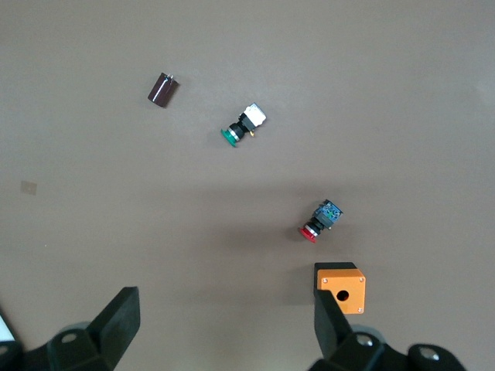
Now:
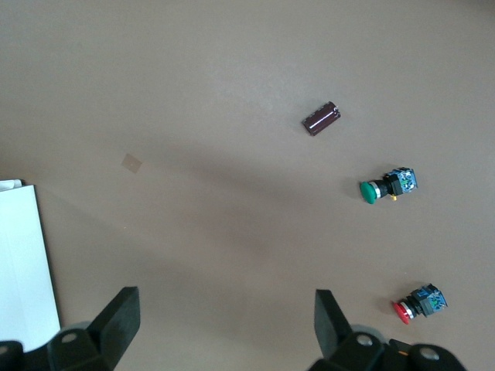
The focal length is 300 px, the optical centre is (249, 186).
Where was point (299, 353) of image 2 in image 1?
[240, 305]
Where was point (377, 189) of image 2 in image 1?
[233, 132]
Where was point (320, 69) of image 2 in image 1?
[147, 50]
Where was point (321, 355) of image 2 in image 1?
on the gripper
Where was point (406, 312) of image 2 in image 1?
[310, 233]
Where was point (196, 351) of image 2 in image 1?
[151, 335]
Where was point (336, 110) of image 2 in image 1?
[167, 78]
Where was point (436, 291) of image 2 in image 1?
[328, 203]
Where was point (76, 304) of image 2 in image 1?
[33, 329]
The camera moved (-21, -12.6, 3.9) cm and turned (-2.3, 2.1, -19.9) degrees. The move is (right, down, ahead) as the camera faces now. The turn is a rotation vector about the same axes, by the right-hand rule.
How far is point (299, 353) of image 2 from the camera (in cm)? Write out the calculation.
Same point in image 1: (240, 305)
Lens distortion: small
Corrected for the turn = (240, 305) rotated by (2.3, -2.1, 19.9) degrees = (192, 280)
Parallax in x = 192 - 299 = -107 px
Pixels from centre = 192 - 249 = -57 px
Depth = (focal length * move right - pixels from centre * move ahead) / parallax = (300 * (-21) - (-57) * 3.9) / (-107) = (-6300 - (-222.3)) / (-107) = -6077.7 / (-107) = 56.8 cm
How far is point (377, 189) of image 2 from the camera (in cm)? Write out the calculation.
Same point in image 1: (233, 132)
Lens distortion: small
Corrected for the turn = (233, 132) rotated by (2.3, -2.1, 19.9) degrees = (244, 115)
Parallax in x = 244 - 377 = -133 px
Pixels from centre = 244 - 249 = -5 px
Depth = (focal length * move right - pixels from centre * move ahead) / parallax = (300 * (-21) - (-5) * 3.9) / (-133) = (-6300 - (-19.5)) / (-133) = -6280.5 / (-133) = 47.2 cm
